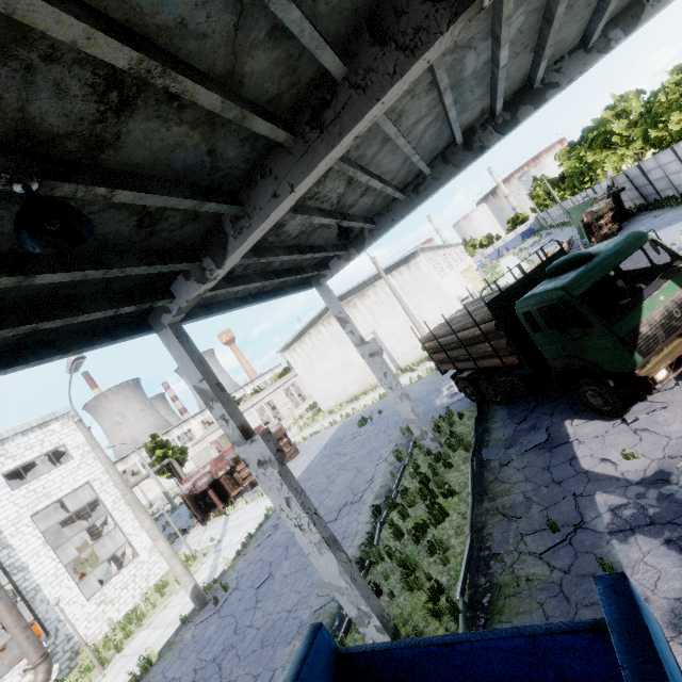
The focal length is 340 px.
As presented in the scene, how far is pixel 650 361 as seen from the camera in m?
7.22

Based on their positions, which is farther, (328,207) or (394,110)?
(328,207)

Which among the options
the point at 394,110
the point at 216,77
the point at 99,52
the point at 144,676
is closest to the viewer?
the point at 99,52

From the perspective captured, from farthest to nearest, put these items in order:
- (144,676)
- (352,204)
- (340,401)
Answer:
(340,401), (144,676), (352,204)

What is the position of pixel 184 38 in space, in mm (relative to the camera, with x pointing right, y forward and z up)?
(-1348, 2945, 2609)

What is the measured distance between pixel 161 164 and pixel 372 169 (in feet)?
17.7

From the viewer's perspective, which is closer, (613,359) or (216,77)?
(216,77)

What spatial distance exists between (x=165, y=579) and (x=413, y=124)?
2397cm

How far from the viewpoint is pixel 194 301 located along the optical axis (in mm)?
6355

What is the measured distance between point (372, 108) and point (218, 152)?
2.00 m

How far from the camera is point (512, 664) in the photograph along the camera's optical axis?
8.29ft

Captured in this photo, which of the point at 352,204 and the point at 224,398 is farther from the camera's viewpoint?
the point at 352,204

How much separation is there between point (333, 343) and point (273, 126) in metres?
28.1

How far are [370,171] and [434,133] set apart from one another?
89.5 inches

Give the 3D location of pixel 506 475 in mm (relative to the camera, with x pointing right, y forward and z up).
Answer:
(4411, 9078, -3589)

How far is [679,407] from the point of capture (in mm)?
7496

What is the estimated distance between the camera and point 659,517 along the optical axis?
18.8 ft

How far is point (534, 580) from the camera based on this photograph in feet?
19.9

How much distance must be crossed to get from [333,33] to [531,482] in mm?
9507

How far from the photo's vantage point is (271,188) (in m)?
4.98

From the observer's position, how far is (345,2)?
3701 millimetres

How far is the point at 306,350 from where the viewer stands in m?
33.5

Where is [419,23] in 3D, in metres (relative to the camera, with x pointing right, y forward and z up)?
(0.87, 3.79, 3.53)
